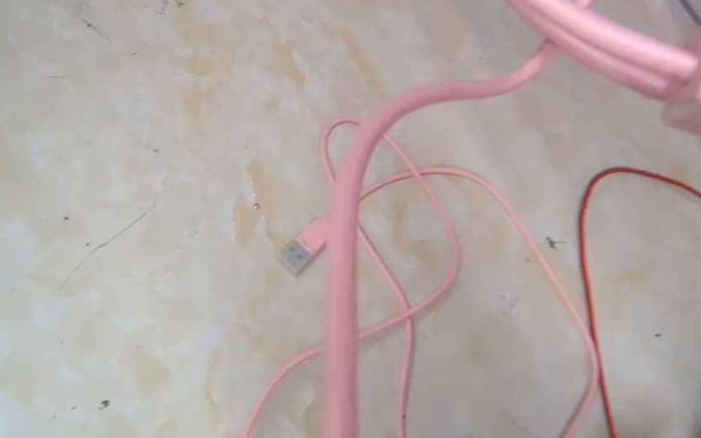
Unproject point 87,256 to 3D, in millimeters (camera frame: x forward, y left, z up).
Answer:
(292, 140, -18)

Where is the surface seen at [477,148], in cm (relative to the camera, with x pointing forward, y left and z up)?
(40.2, -8.9, 4.9)

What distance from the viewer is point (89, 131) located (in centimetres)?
31.2

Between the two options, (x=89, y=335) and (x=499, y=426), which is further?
(x=499, y=426)

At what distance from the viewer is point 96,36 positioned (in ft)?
1.084

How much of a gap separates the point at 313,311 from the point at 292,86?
140mm

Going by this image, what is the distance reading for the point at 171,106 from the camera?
333 millimetres

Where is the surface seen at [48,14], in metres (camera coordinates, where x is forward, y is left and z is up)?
(0.324, 0.183, 0.117)

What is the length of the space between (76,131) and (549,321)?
31.3 centimetres

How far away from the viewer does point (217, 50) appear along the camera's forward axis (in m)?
0.356

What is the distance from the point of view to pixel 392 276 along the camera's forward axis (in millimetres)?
347

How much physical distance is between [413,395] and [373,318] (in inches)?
1.82

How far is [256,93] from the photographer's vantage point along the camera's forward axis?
1.167ft

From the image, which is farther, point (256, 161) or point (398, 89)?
point (398, 89)

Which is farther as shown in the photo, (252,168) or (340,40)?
(340,40)

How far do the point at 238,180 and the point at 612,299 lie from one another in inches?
10.52

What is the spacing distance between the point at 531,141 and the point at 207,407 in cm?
28.5

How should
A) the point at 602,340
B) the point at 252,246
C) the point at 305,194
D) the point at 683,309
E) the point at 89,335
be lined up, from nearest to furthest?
the point at 89,335 < the point at 252,246 < the point at 305,194 < the point at 602,340 < the point at 683,309

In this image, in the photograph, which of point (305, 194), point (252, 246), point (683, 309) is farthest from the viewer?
point (683, 309)

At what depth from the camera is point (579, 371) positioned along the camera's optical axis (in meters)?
0.373

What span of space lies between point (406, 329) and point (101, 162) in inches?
7.81

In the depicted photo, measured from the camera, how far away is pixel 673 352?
15.86 inches

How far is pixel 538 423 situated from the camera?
35.1 centimetres
